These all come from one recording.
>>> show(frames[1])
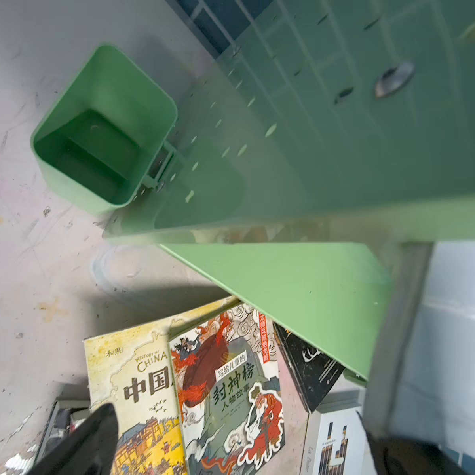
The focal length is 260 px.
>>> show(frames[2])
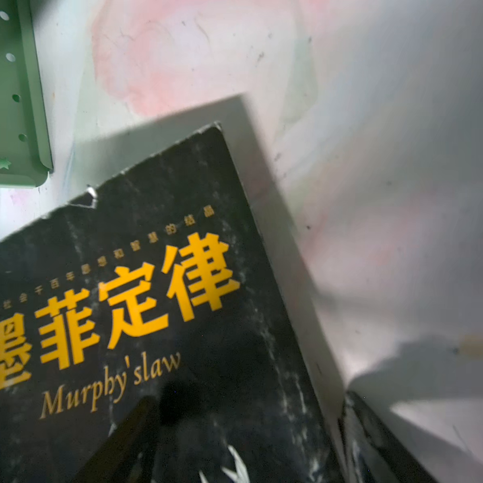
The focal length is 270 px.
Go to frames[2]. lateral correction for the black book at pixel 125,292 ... Left
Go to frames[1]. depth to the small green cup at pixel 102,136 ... 251 millimeters
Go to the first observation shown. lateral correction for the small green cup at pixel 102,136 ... Left
